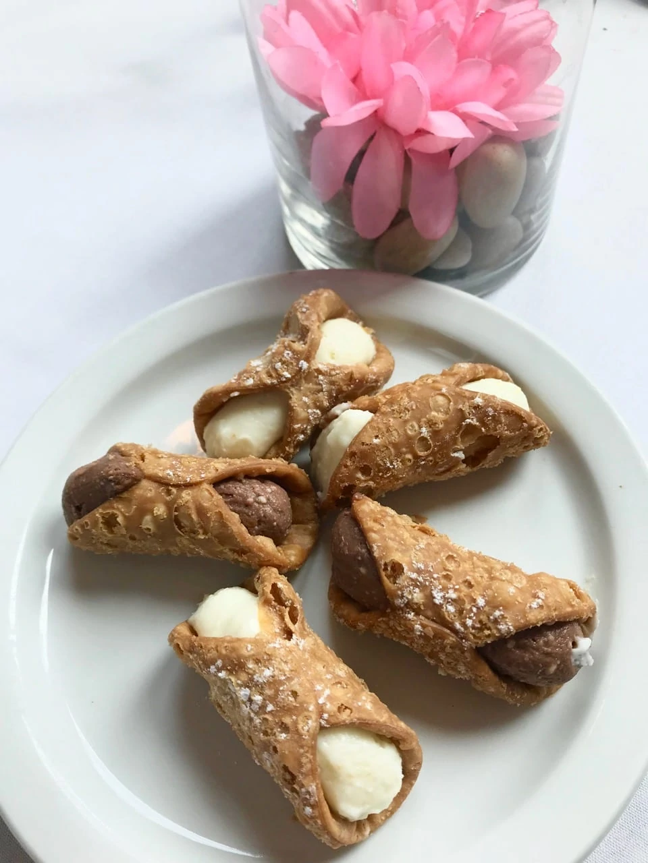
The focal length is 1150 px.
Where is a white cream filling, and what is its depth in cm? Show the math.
Location: (358, 770)
Endpoints: (335, 728), (379, 811)
Size in the image = √((379 − 335)² + (811 − 728)²) = 94 px
Actual size ≈ 2.8 cm
Depth = focal length × actual size / size in the image = 1150 × 2.8 / 94 = 34.3 cm
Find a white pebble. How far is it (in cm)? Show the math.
Location: (493, 181)
Endpoints: (478, 226), (505, 138)
Size in the image = √((505 − 478)² + (226 − 138)²) = 92 px
Actual size ≈ 3.1 cm
Depth = focal length × actual size / size in the image = 1150 × 3.1 / 92 = 38.8 cm
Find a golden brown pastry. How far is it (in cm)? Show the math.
Location: (299, 710)
Endpoints: (210, 597), (385, 819)
Size in the image = √((385 − 210)² + (819 − 597)²) = 283 px
Actual size ≈ 8.3 cm
Depth = focal length × actual size / size in the image = 1150 × 8.3 / 283 = 33.7 cm
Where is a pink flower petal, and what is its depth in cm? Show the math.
Location: (379, 185)
Endpoints: (367, 238), (389, 129)
Size in the image = √((389 − 367)² + (238 − 129)²) = 111 px
Actual size ≈ 3.6 cm
Depth = focal length × actual size / size in the image = 1150 × 3.6 / 111 = 37.3 cm
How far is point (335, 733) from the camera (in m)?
0.339
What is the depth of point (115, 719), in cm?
36.8
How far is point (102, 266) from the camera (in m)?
0.455
